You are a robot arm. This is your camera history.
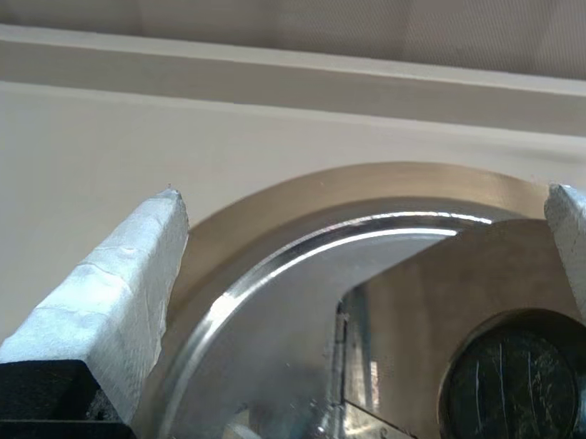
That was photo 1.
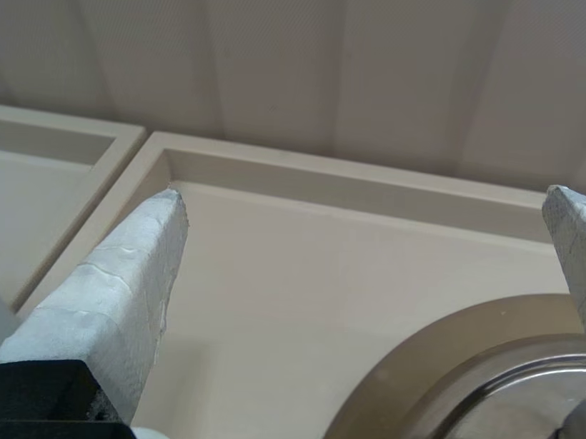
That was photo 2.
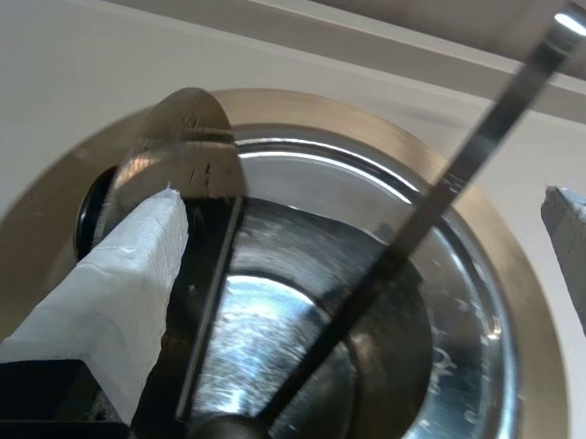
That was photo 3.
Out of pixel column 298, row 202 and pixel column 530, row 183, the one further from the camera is pixel column 530, row 183.
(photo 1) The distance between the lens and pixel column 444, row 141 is twenty-six centimetres.
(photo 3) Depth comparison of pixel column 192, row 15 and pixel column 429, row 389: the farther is pixel column 192, row 15.
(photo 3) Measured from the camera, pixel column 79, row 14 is thirty centimetres away.
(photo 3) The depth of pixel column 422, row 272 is twenty-seven centimetres.
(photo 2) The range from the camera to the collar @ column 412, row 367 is twenty-three centimetres.
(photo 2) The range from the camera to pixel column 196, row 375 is twenty-four centimetres.
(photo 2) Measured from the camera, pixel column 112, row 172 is thirty-two centimetres away.
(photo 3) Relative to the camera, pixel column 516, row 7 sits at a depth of thirty centimetres.
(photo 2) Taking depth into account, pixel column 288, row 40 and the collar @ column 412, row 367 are twenty centimetres apart.
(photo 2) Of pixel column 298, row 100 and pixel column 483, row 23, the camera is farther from pixel column 298, row 100.
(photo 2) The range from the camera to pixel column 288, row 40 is twenty-eight centimetres.
